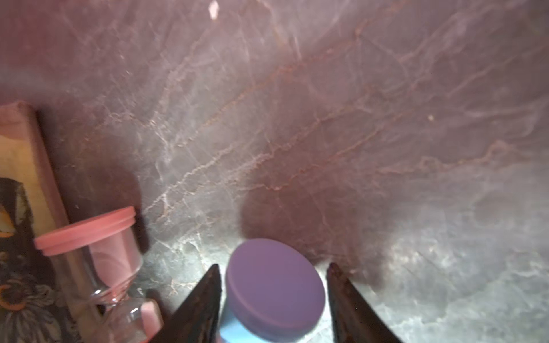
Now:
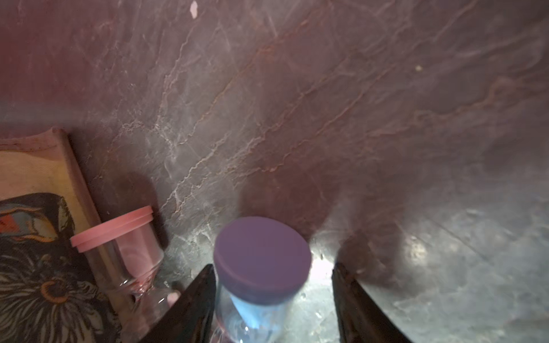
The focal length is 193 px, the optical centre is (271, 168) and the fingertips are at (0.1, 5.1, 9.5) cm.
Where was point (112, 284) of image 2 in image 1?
[77, 290]
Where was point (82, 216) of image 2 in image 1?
[44, 208]
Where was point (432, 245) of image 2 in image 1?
[420, 278]
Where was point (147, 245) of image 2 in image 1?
[127, 250]
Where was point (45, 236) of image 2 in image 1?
[3, 231]
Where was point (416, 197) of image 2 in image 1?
[413, 234]
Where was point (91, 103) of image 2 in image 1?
[72, 83]
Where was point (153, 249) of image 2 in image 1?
[132, 256]
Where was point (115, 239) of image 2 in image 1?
[92, 244]
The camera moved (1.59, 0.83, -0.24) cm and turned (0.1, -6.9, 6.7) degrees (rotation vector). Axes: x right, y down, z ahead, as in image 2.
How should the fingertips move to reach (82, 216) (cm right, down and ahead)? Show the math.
In image 1: (44, 208)
Lens distortion: small
Without the rotation = (44, 208) rotated by (-0.1, 6.9, -6.7) degrees = (98, 226)
Disparity in x = 98 - 82 = 16 px
Pixels from centre = 98 - 271 = -173 px
Depth = (focal length * move right - pixels from centre * move ahead) / disparity = (193 * 1.59 - (-173) * (-0.24)) / 16 = (306.87 - 41.52) / 16 = 265.35 / 16 = 16.6 cm
Right of the camera: about -16.3 cm
Down from the camera: about 3.9 cm
From the fingertips = (right, down, depth) - fingertips = (-16.3, 3.9, 16.6) - (0.1, 5.1, 9.5) = (-16.4, -1.2, 7.1) cm
Between the fingers? no
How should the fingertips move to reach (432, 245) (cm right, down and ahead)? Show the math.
In image 1: (420, 278)
Lens distortion: small
Without the rotation = (420, 278) rotated by (-0.1, 6.9, -6.7) degrees = (475, 269)
Disparity in x = 475 - 432 = 43 px
Pixels from centre = 475 - 271 = 204 px
Depth = (focal length * move right - pixels from centre * move ahead) / disparity = (193 * 1.59 - 204 * (-0.24)) / 43 = (306.87 - (-48.96)) / 43 = 355.83 / 43 = 8.3 cm
Right of the camera: about 6.9 cm
Down from the camera: about 3.1 cm
From the fingertips = (right, down, depth) - fingertips = (6.9, 3.1, 8.3) - (0.1, 5.1, 9.5) = (6.8, -2.0, -1.2) cm
Between the fingers? no
